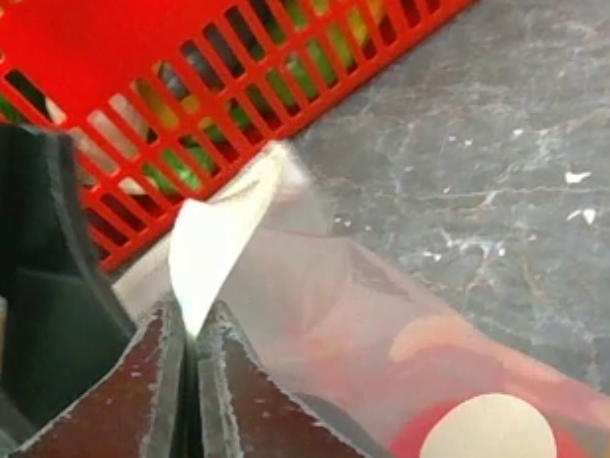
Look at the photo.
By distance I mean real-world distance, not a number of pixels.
(1) Find the distance between the spot at (143, 272) and the spot at (418, 181).
Solution: 17.4 cm
(2) Find the distance between the spot at (571, 330) and the spot at (432, 8).
Solution: 23.2 cm
(3) Find the distance between the spot at (341, 147) and the spot at (541, 221).
Solution: 13.8 cm
(4) Say which is more distant from the camera: the spot at (571, 330) or the spot at (341, 147).
Solution: the spot at (341, 147)
(5) Which lies at the greater depth: the spot at (143, 272) or the spot at (541, 221)?
Solution: the spot at (143, 272)
(6) Along the viewing direction, how far away is the spot at (418, 181)?
Solution: 47.3 cm
